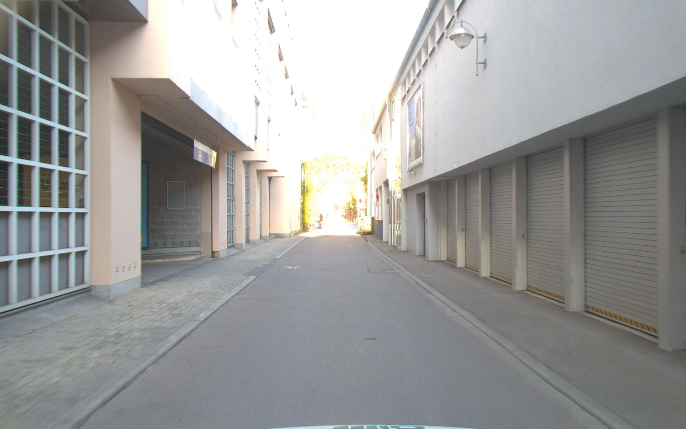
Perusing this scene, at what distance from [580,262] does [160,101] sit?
8450mm

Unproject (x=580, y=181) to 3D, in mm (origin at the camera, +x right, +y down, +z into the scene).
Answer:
(3657, -451, 9117)

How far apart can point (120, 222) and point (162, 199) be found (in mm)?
8429

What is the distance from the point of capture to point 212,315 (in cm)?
883

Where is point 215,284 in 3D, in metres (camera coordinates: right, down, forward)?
(-2.84, 1.49, 12.37)

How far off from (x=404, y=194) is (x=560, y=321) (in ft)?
56.8

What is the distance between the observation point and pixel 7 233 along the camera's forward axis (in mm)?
7373

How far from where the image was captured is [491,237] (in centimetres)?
1443

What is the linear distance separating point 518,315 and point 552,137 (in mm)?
2779

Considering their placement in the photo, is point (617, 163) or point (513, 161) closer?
point (617, 163)

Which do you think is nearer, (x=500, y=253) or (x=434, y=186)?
(x=500, y=253)

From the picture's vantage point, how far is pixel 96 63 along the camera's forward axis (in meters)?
9.84

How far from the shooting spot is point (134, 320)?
26.7 ft

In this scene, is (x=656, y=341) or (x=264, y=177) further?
(x=264, y=177)

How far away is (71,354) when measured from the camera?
6106 millimetres

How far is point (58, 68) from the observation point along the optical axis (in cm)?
1026

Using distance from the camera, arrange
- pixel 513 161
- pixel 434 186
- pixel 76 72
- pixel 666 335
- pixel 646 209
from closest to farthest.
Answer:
pixel 666 335 < pixel 646 209 < pixel 76 72 < pixel 513 161 < pixel 434 186

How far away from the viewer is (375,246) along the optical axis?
96.8ft

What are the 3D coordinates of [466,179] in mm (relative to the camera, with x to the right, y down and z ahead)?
(3502, -891, 17103)

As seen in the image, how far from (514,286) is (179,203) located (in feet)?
37.4

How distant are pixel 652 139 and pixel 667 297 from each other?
6.42 feet

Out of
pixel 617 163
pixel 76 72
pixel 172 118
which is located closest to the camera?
pixel 617 163

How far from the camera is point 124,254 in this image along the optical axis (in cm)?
1039
